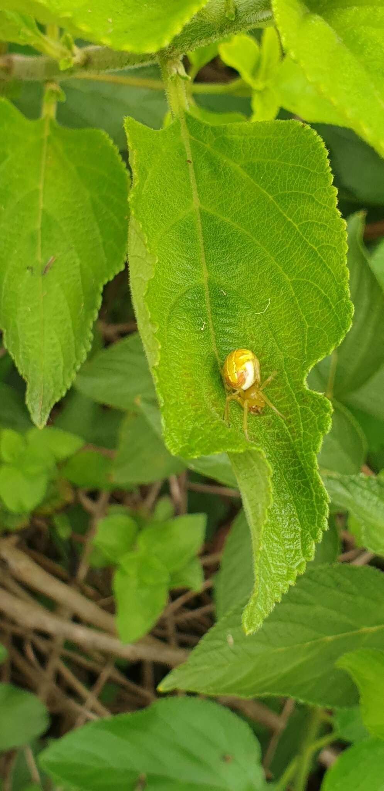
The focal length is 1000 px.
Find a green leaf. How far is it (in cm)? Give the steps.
Pixel: (241, 305)
Endpoints: (213, 127), (273, 606)
Apparent size = sqrt((273 - 213)^2 + (606 - 127)^2) = 483 px
True size: about 5.3 cm
Distance = focal length * true size / apparent size = 1000 * 5.3 / 483 = 11.0 cm
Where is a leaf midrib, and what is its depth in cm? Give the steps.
Pixel: (39, 256)
Endpoints: (41, 418), (46, 116)
Apparent size = sqrt((46 - 41)^2 + (418 - 116)^2) = 302 px
True size: about 4.0 cm
Distance = focal length * true size / apparent size = 1000 * 4.0 / 302 = 13.2 cm
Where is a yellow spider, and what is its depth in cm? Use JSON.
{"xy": [246, 384], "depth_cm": 10.3}
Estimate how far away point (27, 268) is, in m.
0.128
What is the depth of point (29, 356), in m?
0.128
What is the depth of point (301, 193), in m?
0.110
